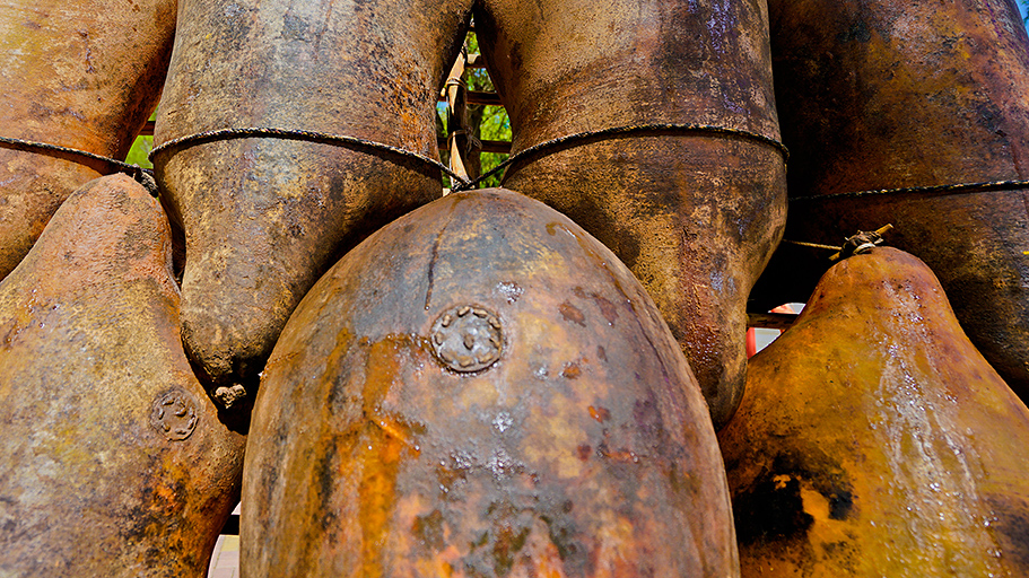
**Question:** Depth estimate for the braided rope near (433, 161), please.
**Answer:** 93.3 cm.

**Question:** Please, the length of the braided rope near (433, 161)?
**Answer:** 75.0 cm.

